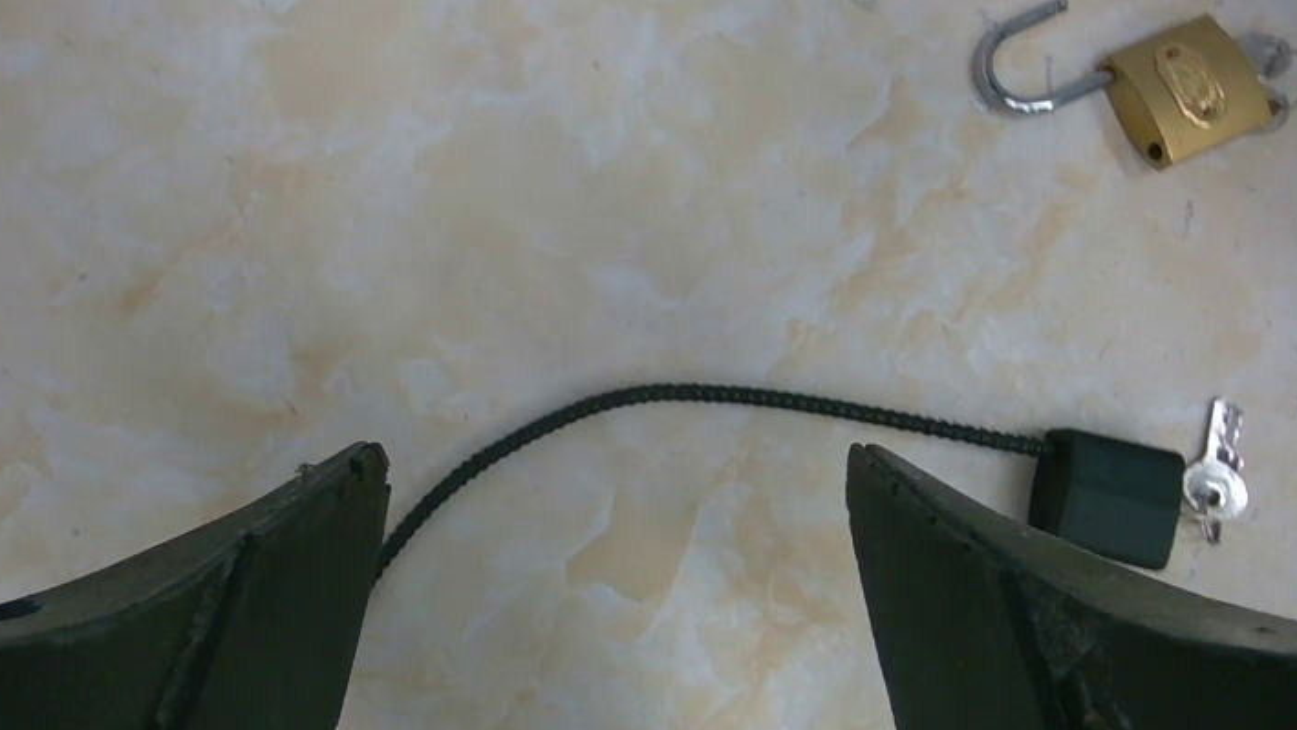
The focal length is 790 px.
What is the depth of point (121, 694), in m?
0.07
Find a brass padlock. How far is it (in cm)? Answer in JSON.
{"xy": [1186, 81], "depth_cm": 22.0}
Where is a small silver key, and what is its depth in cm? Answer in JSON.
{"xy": [1213, 478], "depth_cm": 22.5}
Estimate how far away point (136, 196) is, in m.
0.24
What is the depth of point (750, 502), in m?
0.23
